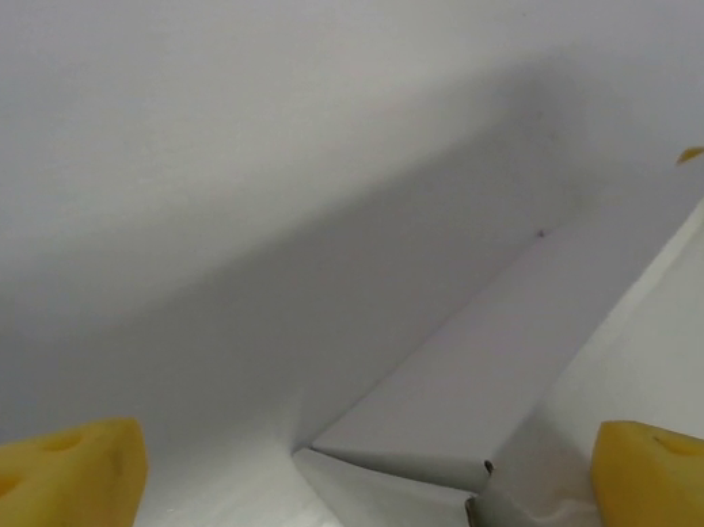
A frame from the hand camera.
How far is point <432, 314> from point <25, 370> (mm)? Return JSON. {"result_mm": 140}
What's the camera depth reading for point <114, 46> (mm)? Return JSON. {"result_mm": 190}
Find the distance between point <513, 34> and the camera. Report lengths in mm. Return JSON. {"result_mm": 277}
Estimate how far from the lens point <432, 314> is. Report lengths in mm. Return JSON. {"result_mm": 213}
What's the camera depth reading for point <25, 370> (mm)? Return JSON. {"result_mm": 155}
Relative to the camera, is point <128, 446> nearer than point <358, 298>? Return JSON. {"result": true}
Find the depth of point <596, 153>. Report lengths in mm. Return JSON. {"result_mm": 278}
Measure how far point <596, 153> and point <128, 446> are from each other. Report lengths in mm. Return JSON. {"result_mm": 267}
